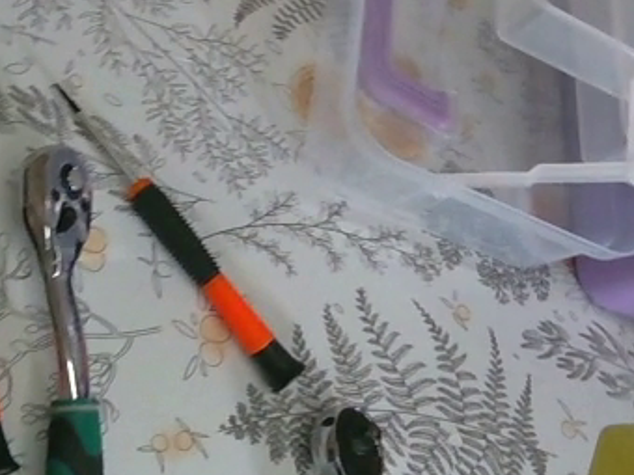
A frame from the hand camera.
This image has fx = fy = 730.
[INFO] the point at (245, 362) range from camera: 0.279 meters.
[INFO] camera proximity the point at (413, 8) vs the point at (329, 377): The point at (329, 377).
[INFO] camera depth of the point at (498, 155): 0.397 meters.
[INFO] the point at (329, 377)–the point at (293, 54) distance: 0.152 meters.
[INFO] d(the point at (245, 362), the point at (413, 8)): 0.227 meters.
